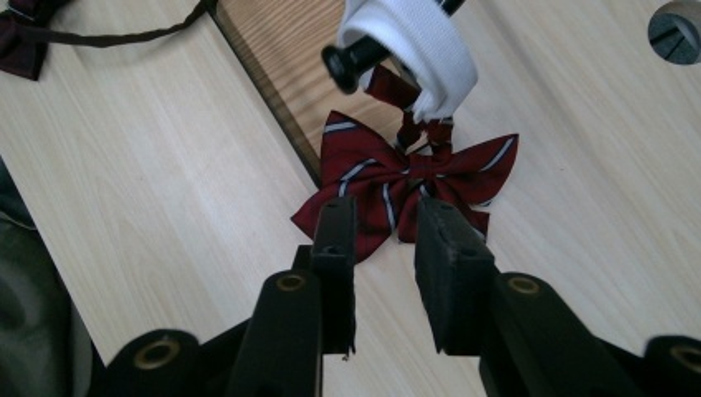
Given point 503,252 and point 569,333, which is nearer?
point 569,333

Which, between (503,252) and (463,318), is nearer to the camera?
(463,318)

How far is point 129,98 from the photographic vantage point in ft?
0.989

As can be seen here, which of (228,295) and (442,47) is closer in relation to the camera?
(442,47)

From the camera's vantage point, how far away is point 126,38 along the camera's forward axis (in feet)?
0.957

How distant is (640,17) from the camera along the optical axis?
0.265 m

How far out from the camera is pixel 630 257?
0.257 metres

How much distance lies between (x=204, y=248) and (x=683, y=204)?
1.177ft

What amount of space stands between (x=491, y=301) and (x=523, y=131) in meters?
0.234

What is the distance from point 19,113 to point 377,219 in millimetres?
326

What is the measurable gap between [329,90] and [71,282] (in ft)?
0.872

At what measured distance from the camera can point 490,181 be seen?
24.5 cm

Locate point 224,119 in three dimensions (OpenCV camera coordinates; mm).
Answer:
(-103, -64, 292)

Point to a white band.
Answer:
[425, 43]

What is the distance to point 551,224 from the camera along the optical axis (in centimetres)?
26.3

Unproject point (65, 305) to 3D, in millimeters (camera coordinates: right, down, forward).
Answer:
(-289, 109, 363)

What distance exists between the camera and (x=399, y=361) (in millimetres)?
268

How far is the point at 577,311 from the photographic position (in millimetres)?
258
